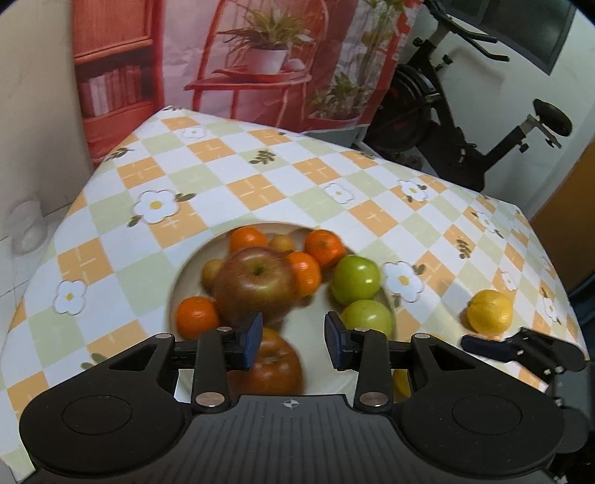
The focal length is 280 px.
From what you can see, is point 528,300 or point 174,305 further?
point 528,300

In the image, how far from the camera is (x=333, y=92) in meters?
0.959

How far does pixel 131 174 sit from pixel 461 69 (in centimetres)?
160.8

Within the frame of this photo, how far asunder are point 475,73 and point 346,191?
4.527 ft

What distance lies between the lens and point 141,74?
0.482 meters

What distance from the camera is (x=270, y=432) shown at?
50 millimetres

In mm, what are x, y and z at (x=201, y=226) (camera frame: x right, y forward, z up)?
(-96, 286, 28)

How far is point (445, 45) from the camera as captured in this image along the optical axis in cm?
103.9

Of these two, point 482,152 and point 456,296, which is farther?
point 482,152

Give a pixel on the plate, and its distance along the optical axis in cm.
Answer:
(193, 261), 23.0 cm

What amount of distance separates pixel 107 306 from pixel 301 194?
0.263m

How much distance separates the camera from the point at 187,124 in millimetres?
413

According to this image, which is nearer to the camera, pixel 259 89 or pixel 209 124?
pixel 209 124

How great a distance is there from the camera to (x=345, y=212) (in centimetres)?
35.3

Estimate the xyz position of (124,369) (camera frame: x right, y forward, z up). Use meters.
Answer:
(-0.055, 0.074, -0.039)

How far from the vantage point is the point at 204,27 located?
490 mm

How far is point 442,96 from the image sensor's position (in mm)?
1021

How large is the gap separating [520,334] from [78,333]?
40.6cm
